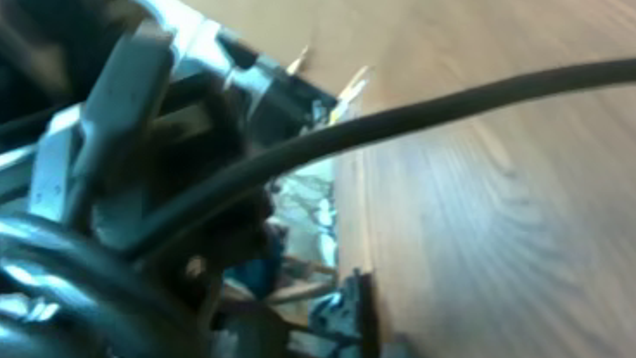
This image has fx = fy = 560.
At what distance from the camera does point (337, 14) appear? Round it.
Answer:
around 0.87 meters
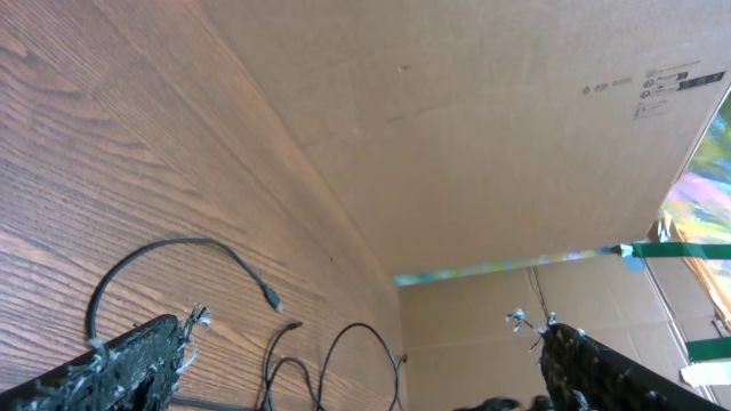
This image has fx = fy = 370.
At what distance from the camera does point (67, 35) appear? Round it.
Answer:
around 0.29 meters
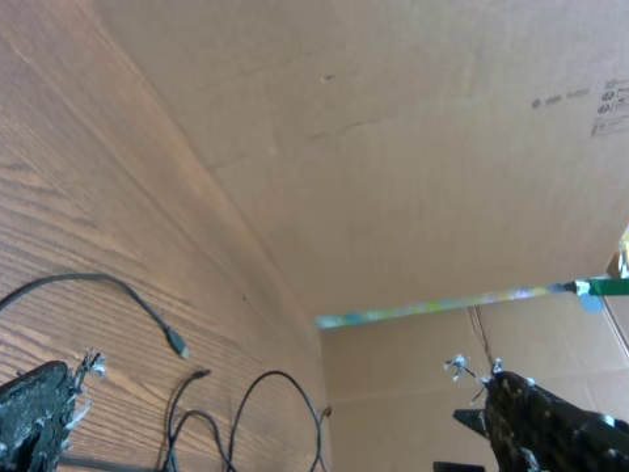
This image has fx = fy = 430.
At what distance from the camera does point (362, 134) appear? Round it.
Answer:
around 0.68 meters
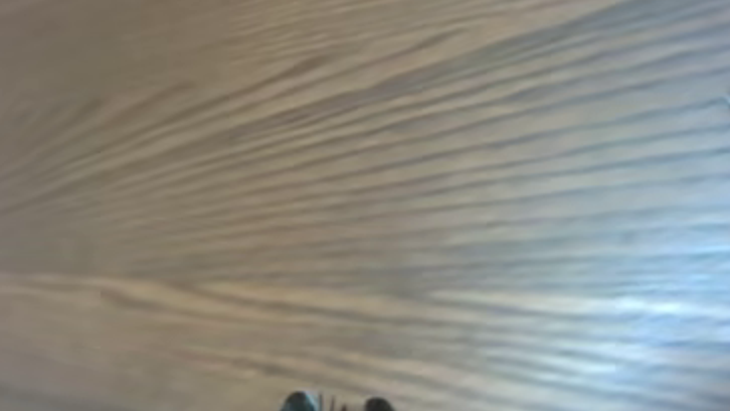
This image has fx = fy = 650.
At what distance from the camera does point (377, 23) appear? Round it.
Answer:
around 0.32 meters
